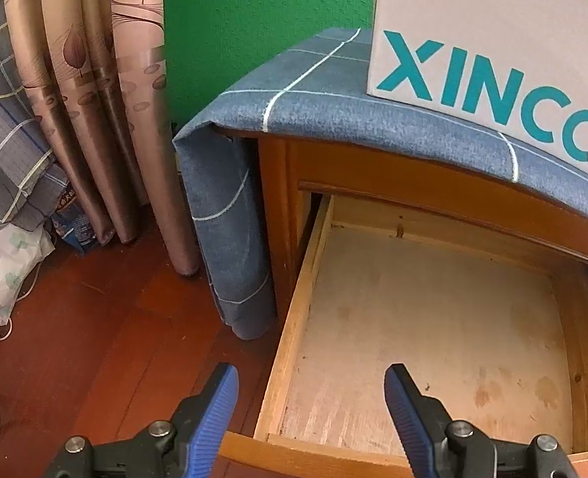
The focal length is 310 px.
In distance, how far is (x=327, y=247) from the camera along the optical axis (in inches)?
14.67

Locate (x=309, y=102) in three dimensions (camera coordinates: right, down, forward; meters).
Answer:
(0.007, -0.069, 0.143)

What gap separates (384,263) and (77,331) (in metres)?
0.691

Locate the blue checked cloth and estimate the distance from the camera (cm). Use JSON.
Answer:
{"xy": [315, 106], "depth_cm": 14.0}

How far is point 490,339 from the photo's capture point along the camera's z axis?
0.282 meters

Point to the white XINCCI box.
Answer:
(505, 41)

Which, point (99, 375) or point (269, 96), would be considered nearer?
point (269, 96)

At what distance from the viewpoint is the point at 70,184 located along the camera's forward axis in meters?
0.596

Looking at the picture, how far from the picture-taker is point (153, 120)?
16.28 inches

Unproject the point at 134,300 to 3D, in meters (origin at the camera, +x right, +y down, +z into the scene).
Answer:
(-0.370, 0.130, 0.630)

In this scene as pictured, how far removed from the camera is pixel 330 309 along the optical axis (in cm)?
31.7

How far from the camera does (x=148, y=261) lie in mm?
708

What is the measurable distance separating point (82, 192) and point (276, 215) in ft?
1.983

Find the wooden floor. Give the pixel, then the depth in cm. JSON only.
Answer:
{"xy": [105, 351], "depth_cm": 54.2}

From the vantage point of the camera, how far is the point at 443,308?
31.3 centimetres

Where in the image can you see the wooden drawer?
(585, 370)

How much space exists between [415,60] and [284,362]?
0.218 metres

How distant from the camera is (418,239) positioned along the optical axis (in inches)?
14.84

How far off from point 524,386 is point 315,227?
0.970ft

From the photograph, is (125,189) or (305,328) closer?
(305,328)

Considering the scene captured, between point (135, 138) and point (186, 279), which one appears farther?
point (186, 279)
